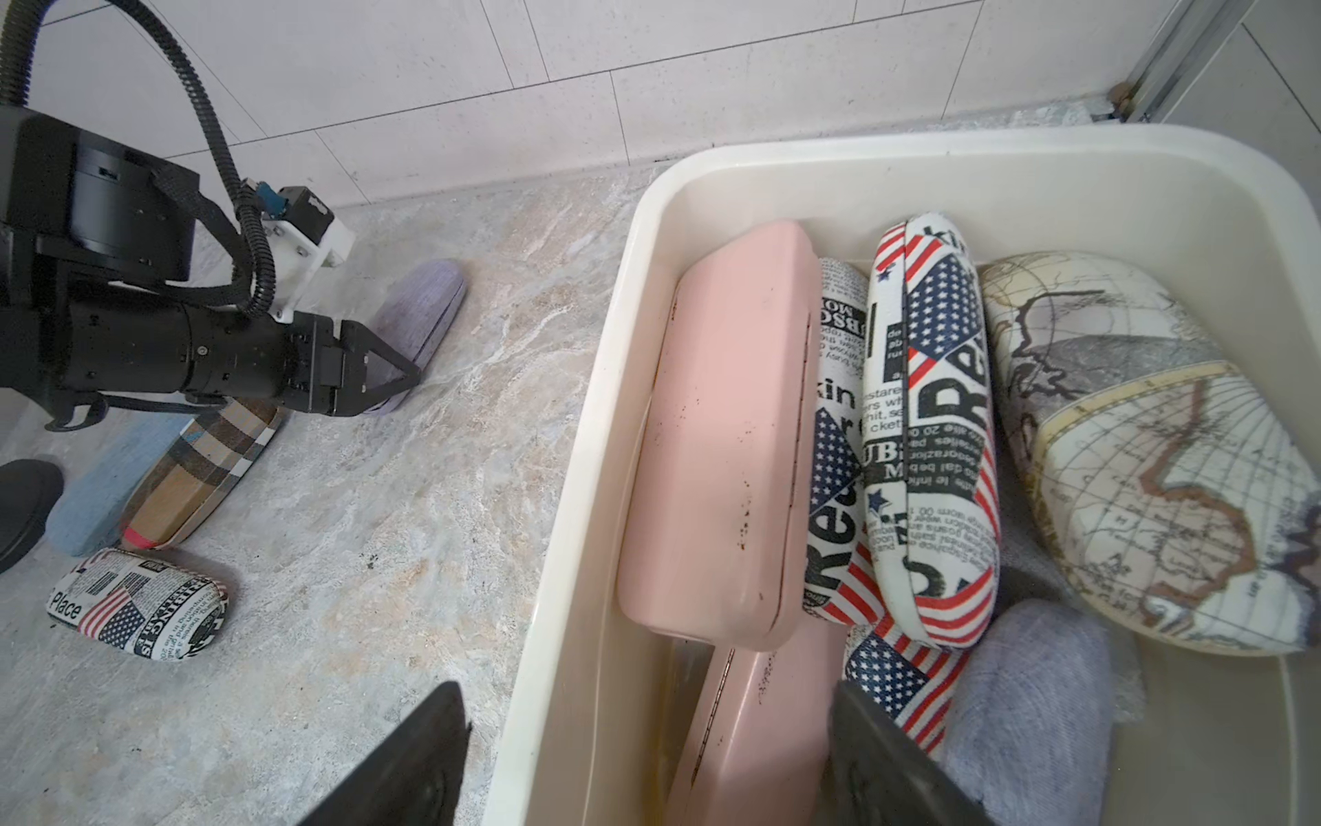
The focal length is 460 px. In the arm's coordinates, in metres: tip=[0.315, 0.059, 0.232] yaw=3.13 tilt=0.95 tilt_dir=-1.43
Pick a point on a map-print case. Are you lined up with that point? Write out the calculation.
Map-print case: at (1143, 458)
Going straight down, the gripper lands at: (702, 697)
Error right in the image ≈ 0.141 m
Error up in the image ≈ 0.061 m
Image right, in the arm's axes = (cos(yaw), sin(yaw)) = (cos(3.13), sin(3.13)) = (-1.000, 0.012)
Image up, in the arm's axes = (-sin(yaw), cos(yaw)) = (-0.012, -1.000)
Move = error right × image right + error up × image up = 0.141 × (-1.000, 0.012) + 0.061 × (-0.012, -1.000) = (-0.142, -0.059) m
Target = tip + move = (0.315, 0.059) + (-0.142, -0.059) = (0.173, 0.000) m
Distance to move = √((-0.142)² + (-0.059)²) = 0.154 m
Lined up (within 0.02 m)? 0.154 ≥ 0.02, so no
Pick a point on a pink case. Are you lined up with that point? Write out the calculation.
Pink case: at (722, 442)
Going straight down, the gripper lands at: (702, 697)
Error right in the image ≈ 0.019 m
Error up in the image ≈ 0.079 m
Image right, in the arm's axes = (cos(yaw), sin(yaw)) = (cos(3.13), sin(3.13)) = (-1.000, 0.012)
Image up, in the arm's axes = (-sin(yaw), cos(yaw)) = (-0.012, -1.000)
Move = error right × image right + error up × image up = 0.019 × (-1.000, 0.012) + 0.079 × (-0.012, -1.000) = (-0.020, -0.079) m
Target = tip + move = (0.315, 0.059) + (-0.020, -0.079) = (0.295, -0.020) m
Distance to move = √((-0.020)² + (-0.079)²) = 0.081 m
Lined up (within 0.02 m)? 0.081 ≥ 0.02, so no
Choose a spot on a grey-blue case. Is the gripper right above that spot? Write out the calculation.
Grey-blue case: at (1028, 708)
Going straight down, the gripper lands at: (702, 697)
Error right in the image ≈ 0.100 m
Error up in the image ≈ -0.001 m
Image right, in the arm's axes = (cos(yaw), sin(yaw)) = (cos(3.13), sin(3.13)) = (-1.000, 0.012)
Image up, in the arm's axes = (-sin(yaw), cos(yaw)) = (-0.012, -1.000)
Move = error right × image right + error up × image up = 0.100 × (-1.000, 0.012) + (-0.001) × (-0.012, -1.000) = (-0.100, 0.002) m
Target = tip + move = (0.315, 0.059) + (-0.100, 0.002) = (0.215, 0.061) m
Distance to move = √((-0.100)² + 0.002²) = 0.100 m
Lined up (within 0.02 m)? 0.100 ≥ 0.02, so no
